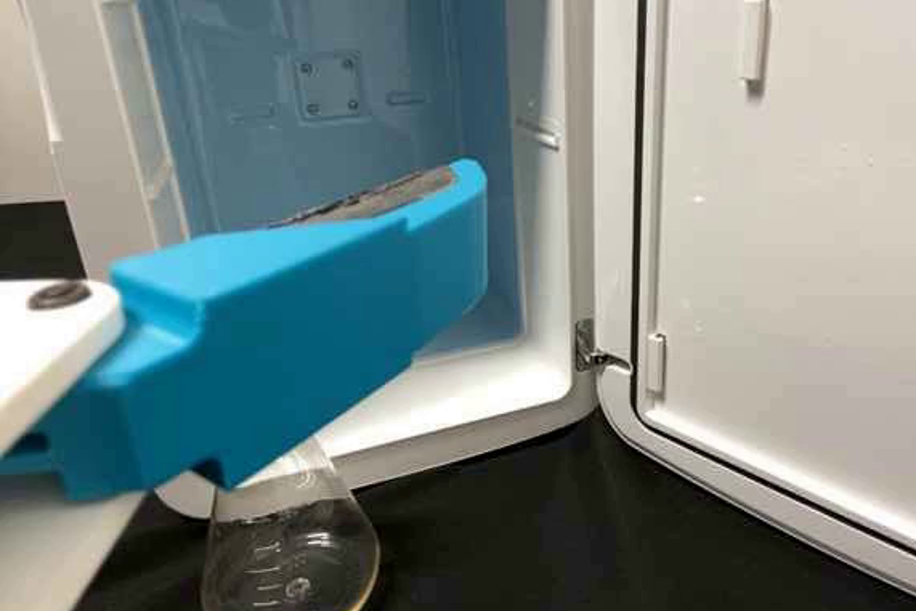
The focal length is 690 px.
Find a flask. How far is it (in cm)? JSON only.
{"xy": [291, 557], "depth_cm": 34.7}
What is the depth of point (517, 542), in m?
0.377
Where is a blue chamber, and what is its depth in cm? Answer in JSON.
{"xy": [320, 69], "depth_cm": 53.4}
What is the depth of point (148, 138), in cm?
35.1
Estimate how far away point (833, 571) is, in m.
0.356
